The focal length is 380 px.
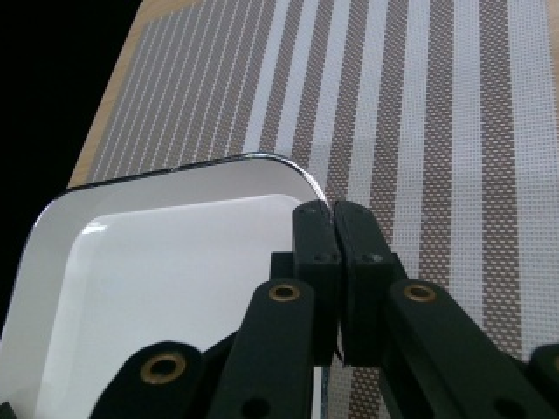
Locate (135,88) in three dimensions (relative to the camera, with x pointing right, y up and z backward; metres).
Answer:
(-0.116, 0.098, -0.311)

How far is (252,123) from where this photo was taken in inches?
8.79

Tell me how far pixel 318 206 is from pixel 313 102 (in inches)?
4.65

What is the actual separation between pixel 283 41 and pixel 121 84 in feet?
0.535

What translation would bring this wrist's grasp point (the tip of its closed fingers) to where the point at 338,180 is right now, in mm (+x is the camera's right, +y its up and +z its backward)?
(13, 20, -66)

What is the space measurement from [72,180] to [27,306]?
6.11 inches

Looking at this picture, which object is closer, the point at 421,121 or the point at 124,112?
the point at 421,121

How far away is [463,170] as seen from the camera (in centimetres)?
14.8

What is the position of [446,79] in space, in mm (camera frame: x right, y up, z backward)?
(76, 59, -168)

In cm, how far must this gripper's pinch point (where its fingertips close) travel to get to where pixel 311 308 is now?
4.9

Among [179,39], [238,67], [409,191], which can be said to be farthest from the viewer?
[179,39]

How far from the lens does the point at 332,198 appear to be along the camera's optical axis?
6.93 inches

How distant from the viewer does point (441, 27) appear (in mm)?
179

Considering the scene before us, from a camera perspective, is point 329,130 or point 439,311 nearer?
point 439,311

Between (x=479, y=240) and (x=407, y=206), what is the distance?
0.100 ft

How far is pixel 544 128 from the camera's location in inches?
5.44

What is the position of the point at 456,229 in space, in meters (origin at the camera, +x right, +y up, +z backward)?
(0.068, -0.008, -0.142)

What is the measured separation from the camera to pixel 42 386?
0.583 ft

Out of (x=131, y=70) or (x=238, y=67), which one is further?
(x=131, y=70)

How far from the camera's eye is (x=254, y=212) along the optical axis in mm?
140

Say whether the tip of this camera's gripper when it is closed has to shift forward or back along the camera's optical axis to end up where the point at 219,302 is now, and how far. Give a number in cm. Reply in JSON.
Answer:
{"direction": "forward", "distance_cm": 2.7}

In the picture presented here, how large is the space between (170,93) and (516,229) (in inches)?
9.49

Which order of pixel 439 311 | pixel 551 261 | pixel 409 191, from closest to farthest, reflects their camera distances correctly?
pixel 439 311
pixel 551 261
pixel 409 191

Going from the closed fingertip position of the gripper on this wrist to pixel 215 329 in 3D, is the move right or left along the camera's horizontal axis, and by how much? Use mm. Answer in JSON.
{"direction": "left", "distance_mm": 37}

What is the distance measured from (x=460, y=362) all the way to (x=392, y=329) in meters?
0.017

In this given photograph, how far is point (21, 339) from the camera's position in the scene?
0.174 m

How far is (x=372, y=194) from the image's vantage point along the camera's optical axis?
166mm
